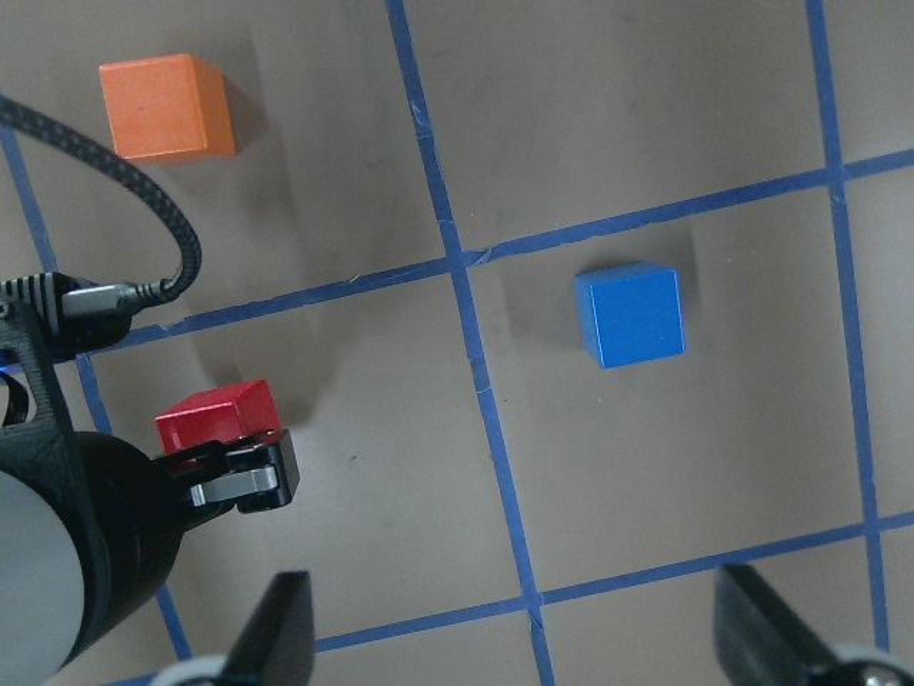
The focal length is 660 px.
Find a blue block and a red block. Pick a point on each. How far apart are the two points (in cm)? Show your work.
Blue block: pixel (630, 310), depth ≈ 36.7 cm
Red block: pixel (230, 413), depth ≈ 36.1 cm
Difference in the image plane ≈ 22.6 cm
Depth difference = 36.7 − 36.1 = 0.6 cm
Total distance = √(difference in the image plane² + depth difference²) = √(22.6² + 0.6²) = 22.6 cm
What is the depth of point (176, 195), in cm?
40.3
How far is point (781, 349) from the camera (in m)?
0.42
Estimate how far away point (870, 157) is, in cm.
40.1
